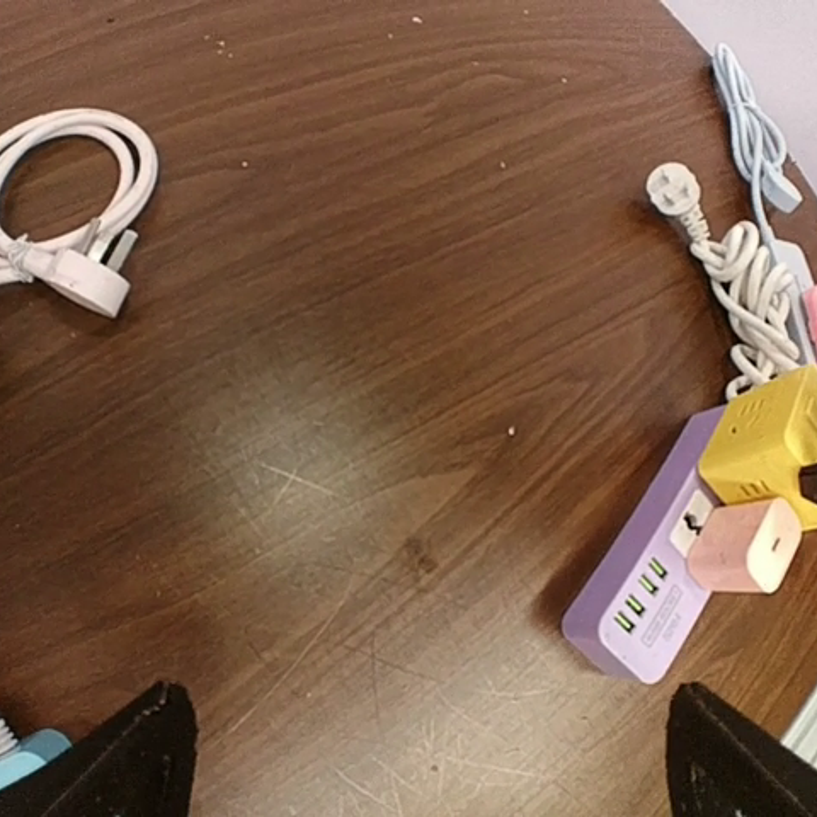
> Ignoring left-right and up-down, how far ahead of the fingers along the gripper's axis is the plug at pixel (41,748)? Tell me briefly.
31 mm more.
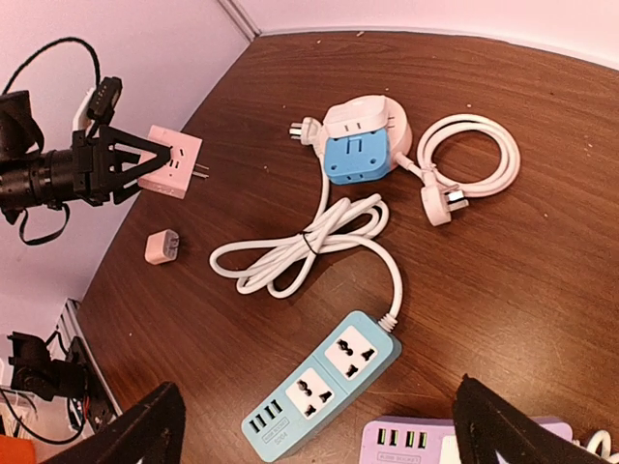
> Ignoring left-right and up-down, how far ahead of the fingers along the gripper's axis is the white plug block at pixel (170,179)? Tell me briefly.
244 mm more.
